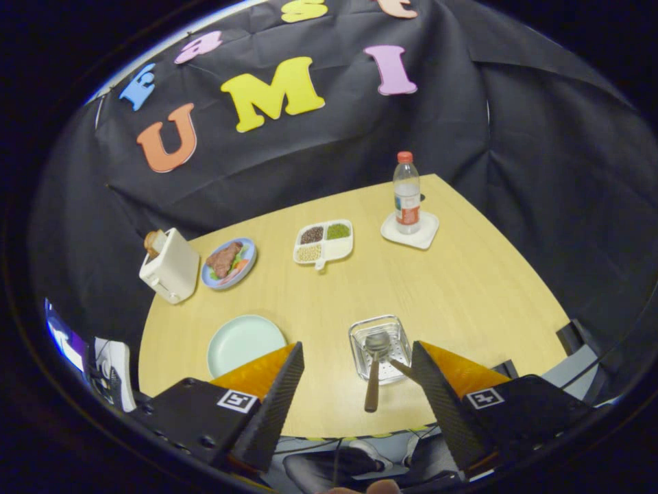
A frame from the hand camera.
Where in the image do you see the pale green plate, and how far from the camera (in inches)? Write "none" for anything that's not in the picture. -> (245,344), 15.8 inches
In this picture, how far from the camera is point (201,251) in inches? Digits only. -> 29.9
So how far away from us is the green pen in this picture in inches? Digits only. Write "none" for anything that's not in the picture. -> none
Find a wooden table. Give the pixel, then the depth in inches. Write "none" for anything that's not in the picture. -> (465,289), 14.0 inches
